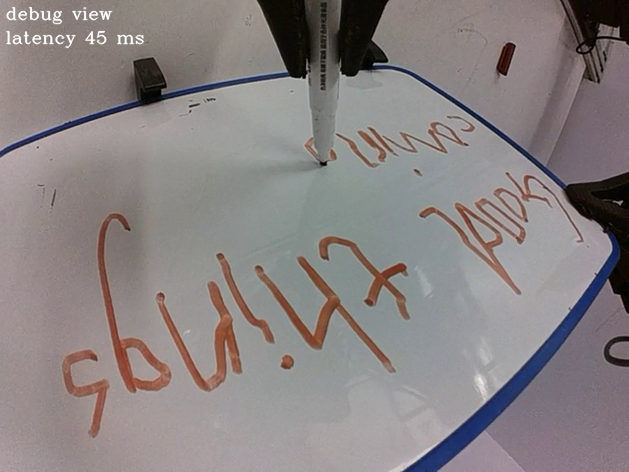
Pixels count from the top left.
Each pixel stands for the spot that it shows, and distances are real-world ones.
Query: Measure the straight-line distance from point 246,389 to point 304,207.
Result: Measured in 3D, the distance from point 246,389 to point 304,207 is 7.1 cm.
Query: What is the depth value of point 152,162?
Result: The estimated depth of point 152,162 from the camera is 13.8 cm.
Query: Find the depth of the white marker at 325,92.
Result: From where the picture was taken, the white marker at 325,92 is about 10.4 cm away.
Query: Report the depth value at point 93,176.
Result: Point 93,176 lies at roughly 12.8 cm from the camera.
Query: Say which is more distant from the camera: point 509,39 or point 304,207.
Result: Of point 509,39 and point 304,207, the one farther from the camera is point 509,39.
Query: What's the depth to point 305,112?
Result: From the viewpoint of this photo, point 305,112 is 17.9 cm away.
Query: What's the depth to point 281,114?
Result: Relative to the camera, point 281,114 sits at a depth of 17.5 cm.
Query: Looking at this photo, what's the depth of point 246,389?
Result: From the lens, point 246,389 is about 8.1 cm away.
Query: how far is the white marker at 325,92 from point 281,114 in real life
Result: The estimated distance from the white marker at 325,92 to point 281,114 is 7.7 cm.
